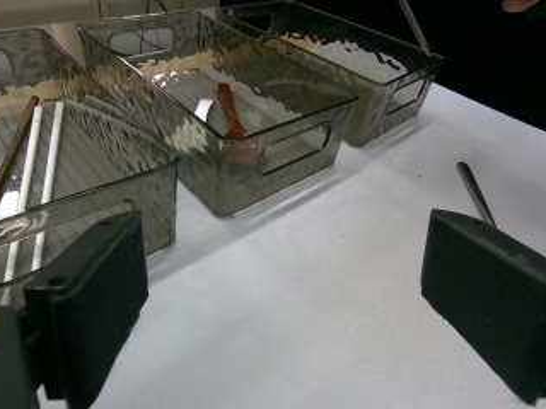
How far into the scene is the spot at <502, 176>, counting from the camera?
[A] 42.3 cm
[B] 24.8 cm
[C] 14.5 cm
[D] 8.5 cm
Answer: A
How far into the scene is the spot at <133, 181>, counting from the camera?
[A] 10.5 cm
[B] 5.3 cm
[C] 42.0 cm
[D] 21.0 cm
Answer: D
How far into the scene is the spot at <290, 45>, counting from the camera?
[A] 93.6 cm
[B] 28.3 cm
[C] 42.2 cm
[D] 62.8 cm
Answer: C
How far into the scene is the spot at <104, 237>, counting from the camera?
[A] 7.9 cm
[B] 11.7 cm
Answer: A
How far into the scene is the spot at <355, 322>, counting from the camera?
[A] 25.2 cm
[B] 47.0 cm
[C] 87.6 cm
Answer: A
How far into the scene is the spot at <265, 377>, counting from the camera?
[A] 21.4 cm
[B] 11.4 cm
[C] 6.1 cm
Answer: A
